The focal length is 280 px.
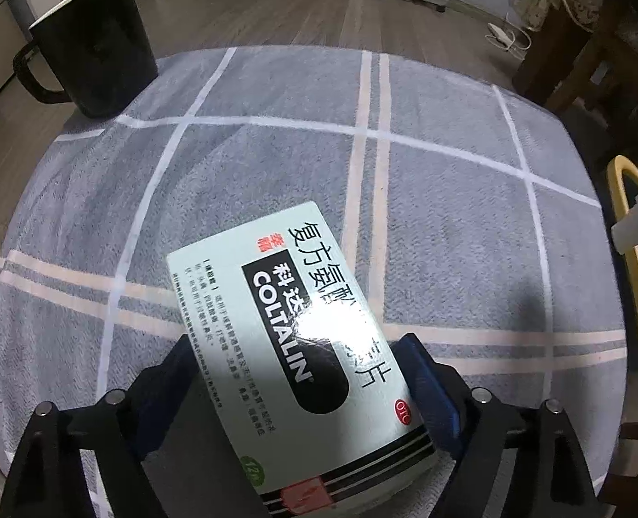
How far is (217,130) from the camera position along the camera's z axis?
160mm

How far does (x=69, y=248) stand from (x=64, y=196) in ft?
0.147

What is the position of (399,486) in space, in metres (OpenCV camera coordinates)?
(0.033, 0.087, 0.079)

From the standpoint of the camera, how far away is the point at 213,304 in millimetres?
101

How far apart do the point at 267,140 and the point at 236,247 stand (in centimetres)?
8.3

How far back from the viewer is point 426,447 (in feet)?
0.283

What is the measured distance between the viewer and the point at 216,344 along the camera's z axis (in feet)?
0.313

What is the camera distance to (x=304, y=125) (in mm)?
165

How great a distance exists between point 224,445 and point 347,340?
74mm

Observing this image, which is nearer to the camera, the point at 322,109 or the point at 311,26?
the point at 322,109

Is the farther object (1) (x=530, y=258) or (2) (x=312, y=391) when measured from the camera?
(1) (x=530, y=258)

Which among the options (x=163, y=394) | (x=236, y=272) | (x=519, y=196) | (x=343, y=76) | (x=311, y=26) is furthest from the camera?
(x=311, y=26)

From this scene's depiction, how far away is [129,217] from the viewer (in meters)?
0.136

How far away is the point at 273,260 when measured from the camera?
11.1 centimetres

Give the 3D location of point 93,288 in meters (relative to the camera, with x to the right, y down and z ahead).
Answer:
(-0.125, 0.016, 0.120)

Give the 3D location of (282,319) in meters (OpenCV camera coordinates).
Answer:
(-0.013, 0.022, 0.102)

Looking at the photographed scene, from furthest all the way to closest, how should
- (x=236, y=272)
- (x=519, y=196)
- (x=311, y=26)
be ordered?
(x=311, y=26) > (x=519, y=196) > (x=236, y=272)

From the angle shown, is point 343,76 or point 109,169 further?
point 343,76

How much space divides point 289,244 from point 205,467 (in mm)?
110

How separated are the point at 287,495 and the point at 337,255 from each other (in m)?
0.096

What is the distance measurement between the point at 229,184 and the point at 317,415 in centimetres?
12.3

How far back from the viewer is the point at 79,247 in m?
0.126

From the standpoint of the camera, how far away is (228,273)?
107 mm
